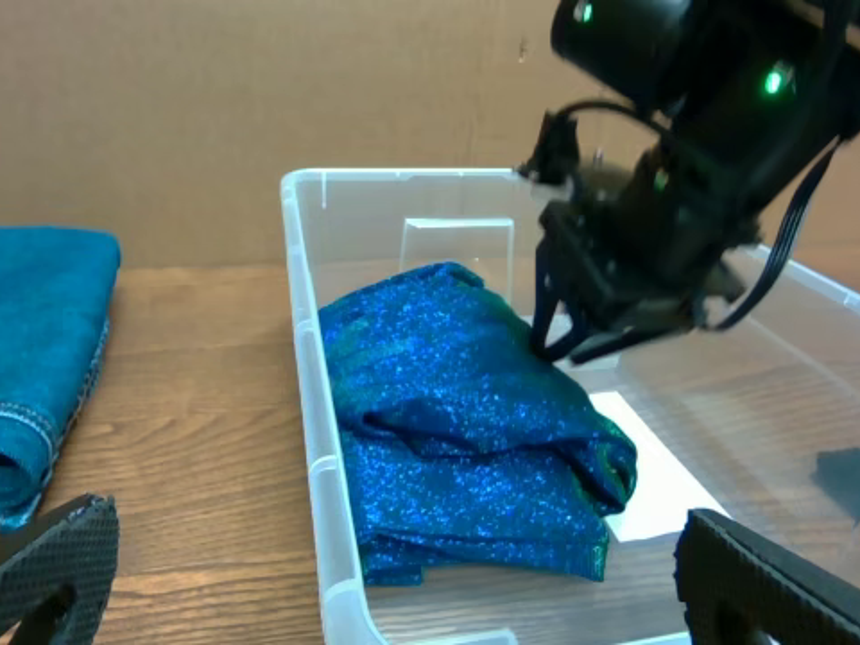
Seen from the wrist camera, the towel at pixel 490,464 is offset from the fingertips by 4.7cm right.
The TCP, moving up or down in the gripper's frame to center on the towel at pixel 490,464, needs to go 11.6cm down.
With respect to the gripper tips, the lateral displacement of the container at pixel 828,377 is 23.0cm right.
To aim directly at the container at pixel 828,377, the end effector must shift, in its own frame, down.
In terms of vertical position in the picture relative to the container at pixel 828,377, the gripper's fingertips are further down.
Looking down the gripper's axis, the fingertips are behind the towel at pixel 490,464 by 15.6cm.
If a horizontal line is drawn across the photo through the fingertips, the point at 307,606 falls below it.
